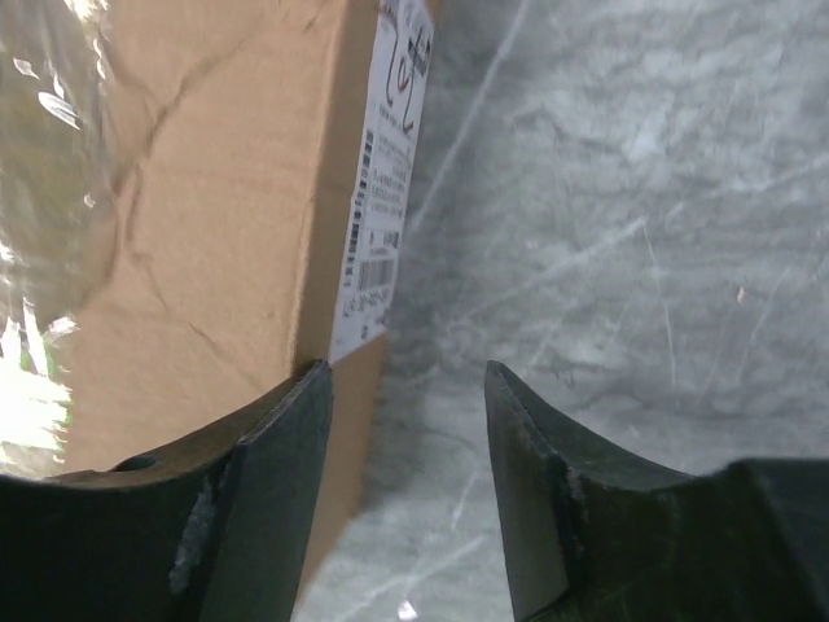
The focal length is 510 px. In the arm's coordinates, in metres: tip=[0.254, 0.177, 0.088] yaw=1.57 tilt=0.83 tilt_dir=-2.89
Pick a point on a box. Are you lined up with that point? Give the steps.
Box: pixel (226, 292)
Spot straight below the gripper: (461, 335)
Error right in the image ≈ -0.051 m
Error up in the image ≈ 0.024 m
Image right, in the arm's axes = (cos(yaw), sin(yaw)) = (cos(1.57), sin(1.57)) = (0.001, 1.000)
Image up, in the arm's axes = (-sin(yaw), cos(yaw)) = (-1.000, 0.001)
Move = error right × image right + error up × image up = -0.051 × (0.001, 1.000) + 0.024 × (-1.000, 0.001) = (-0.024, -0.051) m
New position = tip + move = (0.254, 0.177) + (-0.024, -0.051) = (0.230, 0.126) m
Distance to move = √((-0.024)² + (-0.051)²) = 0.056 m
Lined up (within 0.02 m)? 0.056 ≥ 0.02, so no
